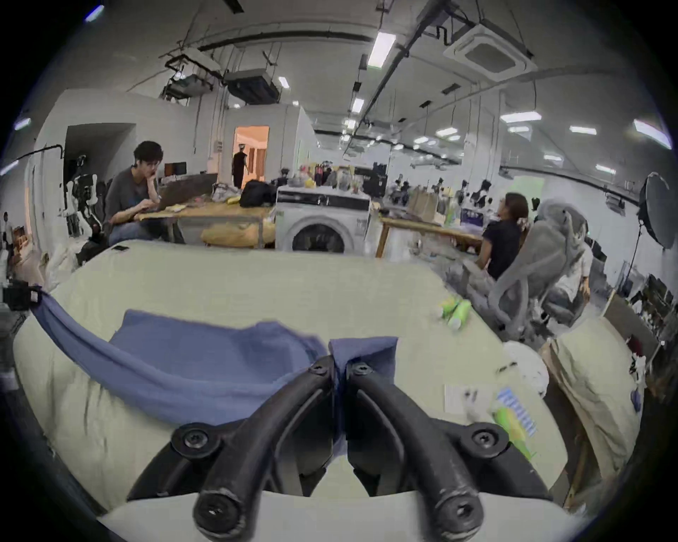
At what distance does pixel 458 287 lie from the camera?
112.0cm

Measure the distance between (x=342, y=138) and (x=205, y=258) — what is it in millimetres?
7477

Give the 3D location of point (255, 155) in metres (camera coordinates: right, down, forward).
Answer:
(-2.532, -3.490, 5.092)

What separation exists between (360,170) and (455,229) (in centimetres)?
657.2

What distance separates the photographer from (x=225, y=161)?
4.893m

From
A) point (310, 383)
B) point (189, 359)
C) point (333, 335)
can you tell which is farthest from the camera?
point (333, 335)

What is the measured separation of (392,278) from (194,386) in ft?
2.551

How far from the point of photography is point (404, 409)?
60mm

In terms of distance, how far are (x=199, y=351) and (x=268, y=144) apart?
20.580 ft

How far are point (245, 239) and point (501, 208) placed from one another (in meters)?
1.825

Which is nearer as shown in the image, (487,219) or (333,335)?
(333,335)

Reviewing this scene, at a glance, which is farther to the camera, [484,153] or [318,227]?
[484,153]

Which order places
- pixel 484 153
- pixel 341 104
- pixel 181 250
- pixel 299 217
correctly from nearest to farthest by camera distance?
pixel 181 250 → pixel 299 217 → pixel 484 153 → pixel 341 104

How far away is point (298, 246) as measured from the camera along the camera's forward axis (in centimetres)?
132.3

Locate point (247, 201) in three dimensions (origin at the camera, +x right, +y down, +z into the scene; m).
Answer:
(-0.546, -0.415, 1.075)

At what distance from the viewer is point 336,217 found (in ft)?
3.975

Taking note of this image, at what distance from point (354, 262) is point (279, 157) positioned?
5670 mm

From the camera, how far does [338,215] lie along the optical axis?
1.207m

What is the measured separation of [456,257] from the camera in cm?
318.8

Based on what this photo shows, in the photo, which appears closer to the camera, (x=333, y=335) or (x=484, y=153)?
(x=333, y=335)

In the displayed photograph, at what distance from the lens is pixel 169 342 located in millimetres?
355

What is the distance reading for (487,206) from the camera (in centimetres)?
302.5

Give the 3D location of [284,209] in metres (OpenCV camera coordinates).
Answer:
(-0.338, -0.383, 1.171)
